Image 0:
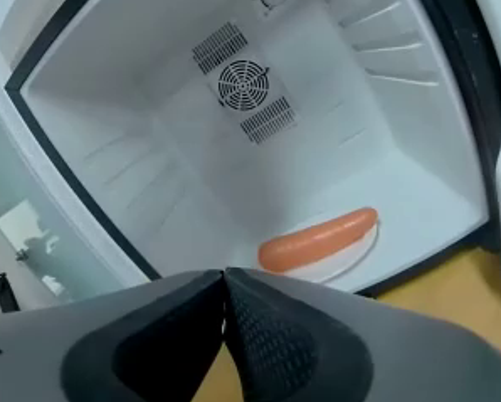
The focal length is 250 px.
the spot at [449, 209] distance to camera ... 27.6 centimetres
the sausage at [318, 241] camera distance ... 35.1 centimetres
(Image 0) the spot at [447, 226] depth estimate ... 26.8 centimetres
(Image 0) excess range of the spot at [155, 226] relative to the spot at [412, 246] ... 4.4 centimetres
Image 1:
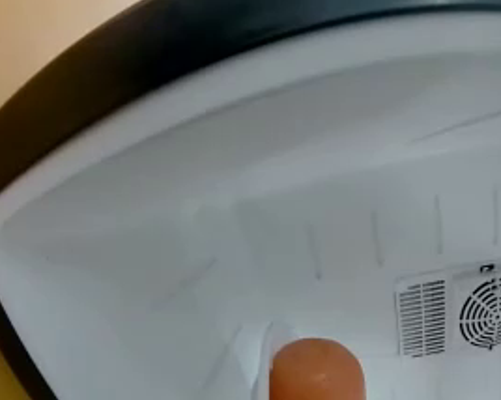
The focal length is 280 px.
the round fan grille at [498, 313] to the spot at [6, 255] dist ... 37.8 centimetres
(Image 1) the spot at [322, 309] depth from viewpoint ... 26.4 centimetres
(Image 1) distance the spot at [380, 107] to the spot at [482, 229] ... 14.8 centimetres
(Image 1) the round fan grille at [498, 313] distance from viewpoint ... 21.9 centimetres
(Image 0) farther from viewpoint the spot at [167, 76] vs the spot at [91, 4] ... the spot at [167, 76]
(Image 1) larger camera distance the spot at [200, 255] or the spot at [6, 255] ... the spot at [200, 255]
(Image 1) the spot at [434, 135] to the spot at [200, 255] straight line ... 23.6 centimetres
